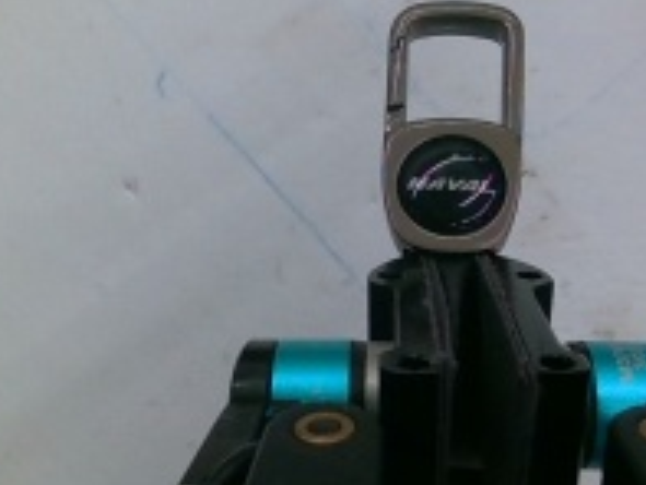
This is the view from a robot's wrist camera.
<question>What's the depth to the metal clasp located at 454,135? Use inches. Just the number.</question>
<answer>5.3</answer>
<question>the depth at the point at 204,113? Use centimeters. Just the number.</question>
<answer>22.7</answer>
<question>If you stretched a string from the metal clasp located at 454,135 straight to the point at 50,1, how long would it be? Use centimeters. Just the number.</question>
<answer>16.2</answer>
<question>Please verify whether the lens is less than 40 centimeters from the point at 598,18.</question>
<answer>yes</answer>
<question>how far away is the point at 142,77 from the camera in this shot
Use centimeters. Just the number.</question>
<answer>23.1</answer>
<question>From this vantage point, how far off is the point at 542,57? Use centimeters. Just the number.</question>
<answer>22.0</answer>
